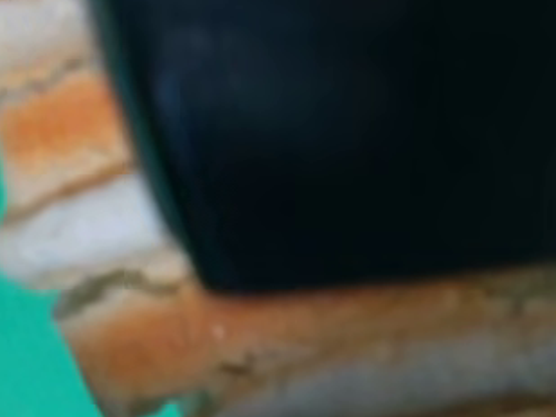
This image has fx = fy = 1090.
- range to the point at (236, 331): 8 cm
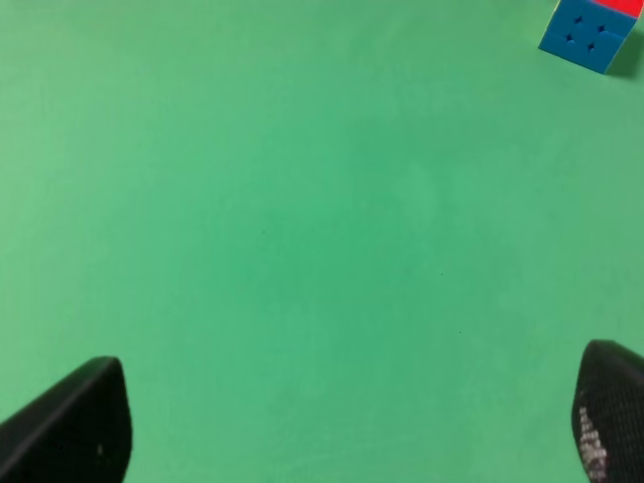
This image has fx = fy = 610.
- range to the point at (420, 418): 35 cm
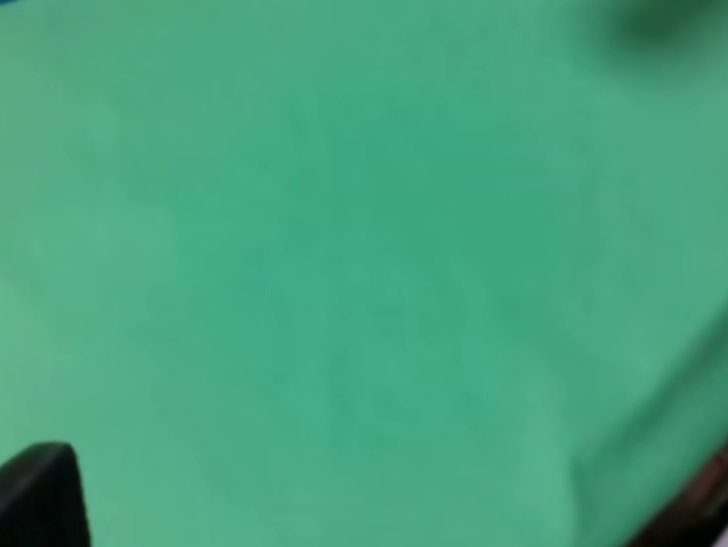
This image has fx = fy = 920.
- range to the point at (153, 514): 36 cm
